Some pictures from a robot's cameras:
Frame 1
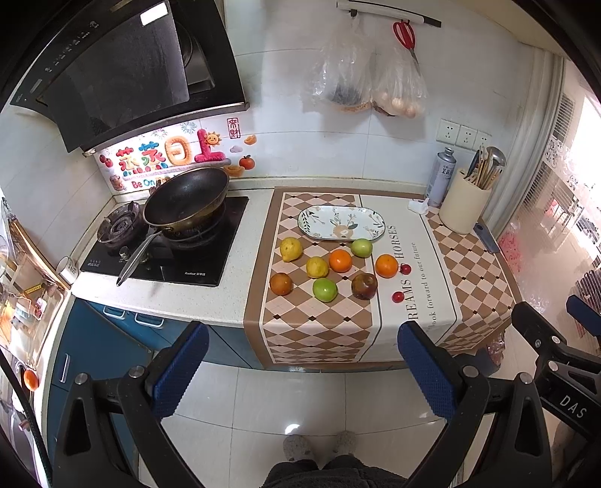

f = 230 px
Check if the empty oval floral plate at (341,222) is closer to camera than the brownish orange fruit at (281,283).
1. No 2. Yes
1
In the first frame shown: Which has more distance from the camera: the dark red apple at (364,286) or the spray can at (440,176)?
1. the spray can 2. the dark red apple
1
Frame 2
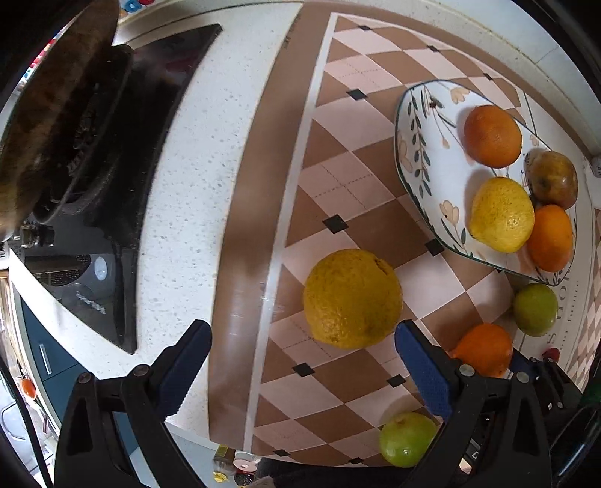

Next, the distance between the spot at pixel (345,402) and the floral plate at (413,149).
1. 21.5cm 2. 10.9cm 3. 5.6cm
1
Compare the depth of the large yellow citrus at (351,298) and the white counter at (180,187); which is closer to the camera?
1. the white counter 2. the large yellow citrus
2
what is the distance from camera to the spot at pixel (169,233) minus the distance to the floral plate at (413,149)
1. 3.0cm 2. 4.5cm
1
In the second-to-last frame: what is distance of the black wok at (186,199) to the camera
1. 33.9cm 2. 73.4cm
2
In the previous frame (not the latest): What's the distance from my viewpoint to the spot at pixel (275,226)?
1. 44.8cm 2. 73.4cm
2
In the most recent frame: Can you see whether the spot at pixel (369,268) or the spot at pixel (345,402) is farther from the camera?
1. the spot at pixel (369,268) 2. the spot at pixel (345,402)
2
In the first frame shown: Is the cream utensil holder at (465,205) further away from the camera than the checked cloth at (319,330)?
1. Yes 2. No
1
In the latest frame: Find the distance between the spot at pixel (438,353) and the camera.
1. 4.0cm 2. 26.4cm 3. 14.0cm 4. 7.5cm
4
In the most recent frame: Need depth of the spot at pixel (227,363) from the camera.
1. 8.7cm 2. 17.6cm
2
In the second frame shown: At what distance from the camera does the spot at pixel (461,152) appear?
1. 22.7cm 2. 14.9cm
2
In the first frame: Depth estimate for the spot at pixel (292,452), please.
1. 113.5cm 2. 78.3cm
2
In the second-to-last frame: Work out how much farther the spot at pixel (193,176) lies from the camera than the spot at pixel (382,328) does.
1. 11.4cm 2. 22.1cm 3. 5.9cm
2
